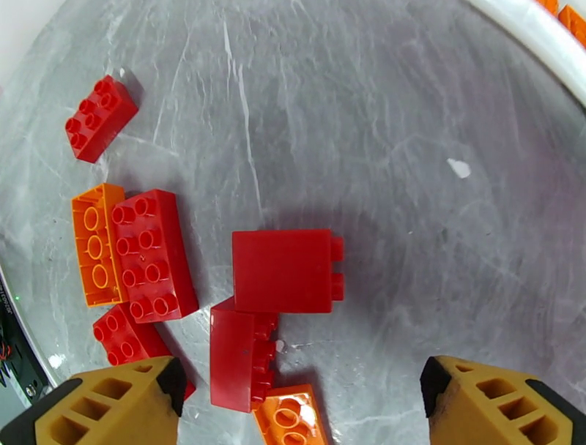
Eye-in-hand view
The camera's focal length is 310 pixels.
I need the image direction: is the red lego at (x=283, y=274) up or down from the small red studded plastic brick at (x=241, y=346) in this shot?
Up.
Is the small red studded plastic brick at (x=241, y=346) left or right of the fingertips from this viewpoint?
Left.
